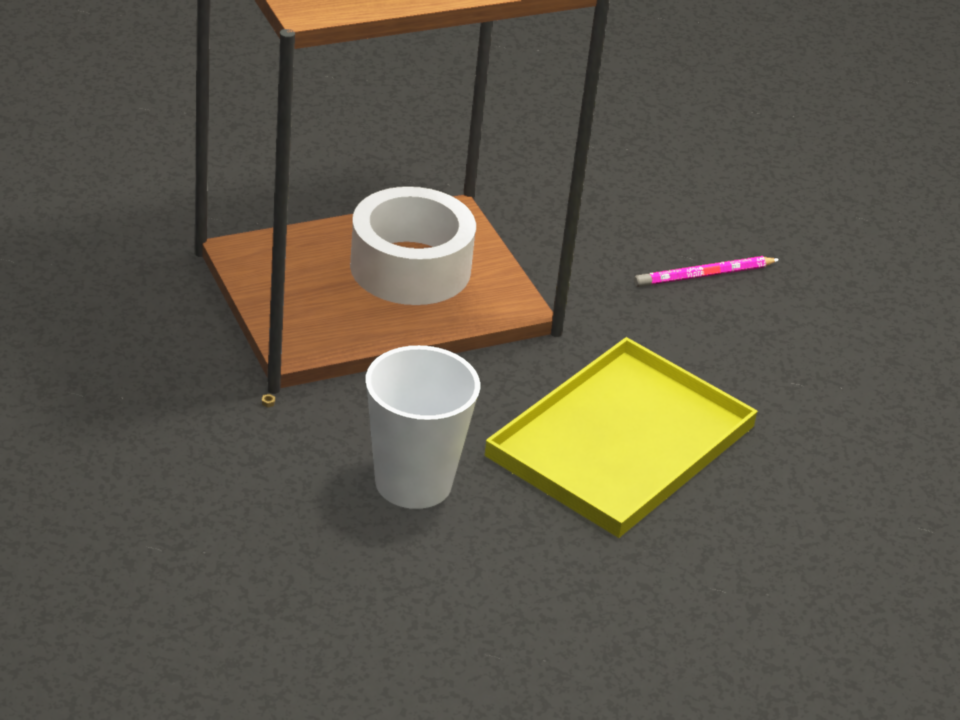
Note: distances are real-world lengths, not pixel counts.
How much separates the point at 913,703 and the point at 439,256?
54.0 centimetres

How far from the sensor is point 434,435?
5.323ft

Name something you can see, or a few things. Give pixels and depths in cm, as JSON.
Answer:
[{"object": "pencil", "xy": [702, 271], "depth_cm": 193.8}, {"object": "tray", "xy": [620, 436], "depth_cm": 176.3}]

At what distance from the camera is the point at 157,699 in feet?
4.953

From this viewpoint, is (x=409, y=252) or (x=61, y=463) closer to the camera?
(x=61, y=463)

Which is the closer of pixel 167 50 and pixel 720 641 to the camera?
pixel 720 641

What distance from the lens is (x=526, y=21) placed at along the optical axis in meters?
2.261

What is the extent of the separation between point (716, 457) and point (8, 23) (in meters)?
0.870

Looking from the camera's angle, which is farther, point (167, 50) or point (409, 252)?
point (167, 50)

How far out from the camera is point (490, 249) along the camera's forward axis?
1.924 meters

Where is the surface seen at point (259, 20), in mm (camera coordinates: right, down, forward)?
(-221, -340, 2216)

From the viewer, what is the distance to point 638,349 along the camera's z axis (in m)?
1.835

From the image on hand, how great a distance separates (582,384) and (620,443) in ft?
0.248

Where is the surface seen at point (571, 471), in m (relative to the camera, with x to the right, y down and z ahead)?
(0.071, 0.087, 1.725)

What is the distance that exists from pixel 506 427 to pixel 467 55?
583mm

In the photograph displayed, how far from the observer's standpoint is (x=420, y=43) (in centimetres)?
220.9

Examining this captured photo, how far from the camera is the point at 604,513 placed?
1.673 meters

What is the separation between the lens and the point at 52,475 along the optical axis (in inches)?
65.88
